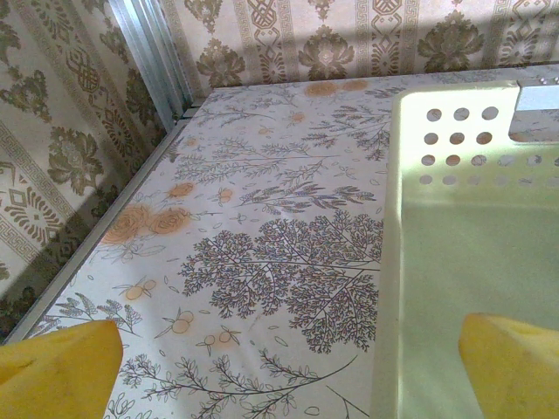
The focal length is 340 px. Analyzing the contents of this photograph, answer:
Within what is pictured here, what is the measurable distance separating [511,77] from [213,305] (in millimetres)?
375

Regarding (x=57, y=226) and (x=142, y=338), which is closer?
(x=142, y=338)

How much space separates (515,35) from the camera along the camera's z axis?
14.26 inches

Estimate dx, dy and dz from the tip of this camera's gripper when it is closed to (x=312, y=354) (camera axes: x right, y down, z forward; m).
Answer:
(0.014, 0.043, 0.087)

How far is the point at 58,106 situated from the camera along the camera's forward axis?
1.073ft

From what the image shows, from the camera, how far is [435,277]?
0.197 metres

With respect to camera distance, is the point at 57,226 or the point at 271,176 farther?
the point at 57,226

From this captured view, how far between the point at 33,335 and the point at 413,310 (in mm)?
237

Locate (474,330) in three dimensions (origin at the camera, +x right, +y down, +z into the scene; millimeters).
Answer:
(49, 31, 87)

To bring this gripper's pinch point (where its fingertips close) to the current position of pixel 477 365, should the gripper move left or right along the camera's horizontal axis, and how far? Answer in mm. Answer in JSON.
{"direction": "right", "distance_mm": 48}

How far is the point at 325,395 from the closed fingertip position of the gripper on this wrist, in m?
0.093

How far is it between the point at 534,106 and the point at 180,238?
244 mm

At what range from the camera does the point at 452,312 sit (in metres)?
0.181

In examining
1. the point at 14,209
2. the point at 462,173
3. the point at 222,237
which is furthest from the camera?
the point at 14,209

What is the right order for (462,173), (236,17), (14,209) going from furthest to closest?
(236,17), (14,209), (462,173)

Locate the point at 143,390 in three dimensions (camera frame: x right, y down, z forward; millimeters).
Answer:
(-74, 97, 181)

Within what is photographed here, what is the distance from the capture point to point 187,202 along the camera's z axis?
291 millimetres

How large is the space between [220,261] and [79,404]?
16.0 cm

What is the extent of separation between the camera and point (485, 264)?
19.8 cm

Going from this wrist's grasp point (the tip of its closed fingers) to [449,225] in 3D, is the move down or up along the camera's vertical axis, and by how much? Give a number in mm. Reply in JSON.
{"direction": "up", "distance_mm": 24}

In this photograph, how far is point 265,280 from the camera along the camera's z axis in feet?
0.720

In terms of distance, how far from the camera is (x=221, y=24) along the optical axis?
0.419 metres

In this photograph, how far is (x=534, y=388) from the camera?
6.7 cm

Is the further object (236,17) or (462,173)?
(236,17)

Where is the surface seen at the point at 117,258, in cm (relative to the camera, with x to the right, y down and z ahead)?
(-12.5, 3.7, 25.6)

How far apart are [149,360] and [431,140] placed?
0.704ft

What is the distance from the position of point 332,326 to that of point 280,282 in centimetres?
4.4
